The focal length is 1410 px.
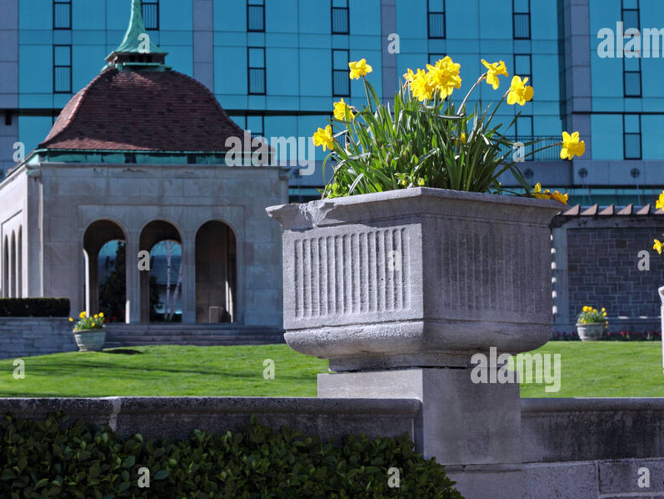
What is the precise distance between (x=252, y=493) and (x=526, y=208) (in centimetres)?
234

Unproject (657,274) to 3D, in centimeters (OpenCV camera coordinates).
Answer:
(847, 63, 3721)

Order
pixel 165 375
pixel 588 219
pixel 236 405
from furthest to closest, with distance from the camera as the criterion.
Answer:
pixel 588 219
pixel 165 375
pixel 236 405

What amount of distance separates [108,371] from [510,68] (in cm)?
3997

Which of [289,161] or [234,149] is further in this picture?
[289,161]

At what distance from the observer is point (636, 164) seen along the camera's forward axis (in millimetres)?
65006

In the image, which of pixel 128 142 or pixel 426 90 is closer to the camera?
pixel 426 90

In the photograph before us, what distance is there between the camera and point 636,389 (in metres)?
24.0

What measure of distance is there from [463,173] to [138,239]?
104 ft

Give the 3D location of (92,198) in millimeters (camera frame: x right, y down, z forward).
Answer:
(-6519, -1393, 38257)

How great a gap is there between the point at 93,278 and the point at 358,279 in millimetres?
36330

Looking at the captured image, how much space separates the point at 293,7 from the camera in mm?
62505

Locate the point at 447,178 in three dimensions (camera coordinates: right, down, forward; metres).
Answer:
(0.66, -0.40, 8.03)

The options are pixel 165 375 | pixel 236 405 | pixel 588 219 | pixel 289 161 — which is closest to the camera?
pixel 236 405

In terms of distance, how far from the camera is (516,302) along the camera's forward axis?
26.0 feet

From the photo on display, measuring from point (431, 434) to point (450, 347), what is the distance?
481 mm

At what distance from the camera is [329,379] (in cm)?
833

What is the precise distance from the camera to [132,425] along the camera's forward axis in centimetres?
675

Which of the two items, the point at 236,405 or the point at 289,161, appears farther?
the point at 289,161

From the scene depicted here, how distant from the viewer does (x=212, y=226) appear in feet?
142

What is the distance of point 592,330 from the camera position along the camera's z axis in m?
35.4

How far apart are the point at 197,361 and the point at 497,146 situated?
71.5 ft

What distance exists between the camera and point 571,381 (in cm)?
2544
